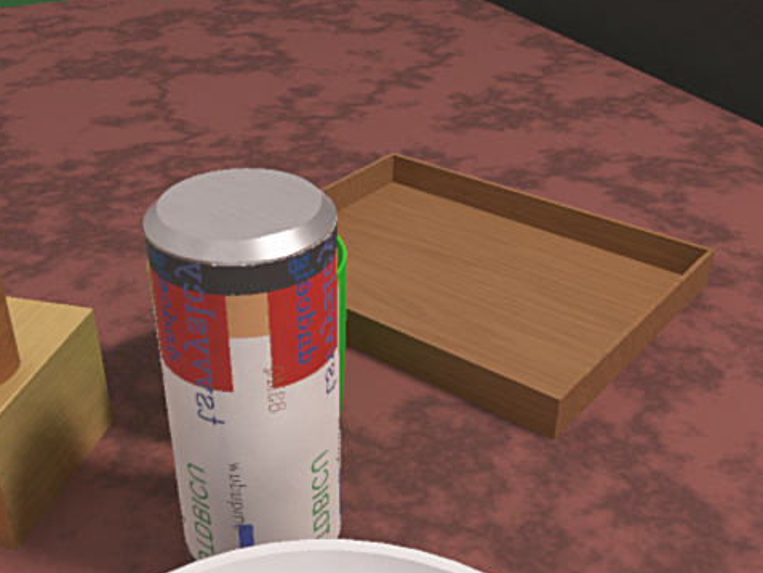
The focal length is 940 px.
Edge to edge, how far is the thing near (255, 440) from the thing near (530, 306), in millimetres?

90

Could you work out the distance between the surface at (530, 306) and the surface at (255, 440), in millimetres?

227

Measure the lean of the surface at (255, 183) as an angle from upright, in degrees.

90

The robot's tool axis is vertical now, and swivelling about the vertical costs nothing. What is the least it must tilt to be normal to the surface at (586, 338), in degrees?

0

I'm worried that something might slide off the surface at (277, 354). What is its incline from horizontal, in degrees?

90

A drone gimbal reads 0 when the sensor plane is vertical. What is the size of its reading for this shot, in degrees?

31

